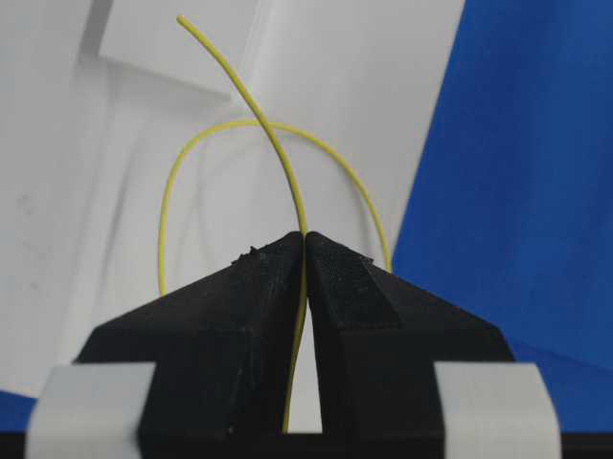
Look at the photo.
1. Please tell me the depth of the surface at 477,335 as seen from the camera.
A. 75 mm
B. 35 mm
A
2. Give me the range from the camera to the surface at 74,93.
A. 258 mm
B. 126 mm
A
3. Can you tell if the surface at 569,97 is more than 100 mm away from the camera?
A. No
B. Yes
B
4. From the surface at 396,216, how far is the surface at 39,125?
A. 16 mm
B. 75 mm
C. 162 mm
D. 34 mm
C
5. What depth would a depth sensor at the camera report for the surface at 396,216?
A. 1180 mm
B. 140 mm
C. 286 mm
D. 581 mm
C
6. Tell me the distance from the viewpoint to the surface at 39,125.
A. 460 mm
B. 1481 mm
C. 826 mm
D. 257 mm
D
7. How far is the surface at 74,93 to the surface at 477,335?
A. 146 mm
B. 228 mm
B
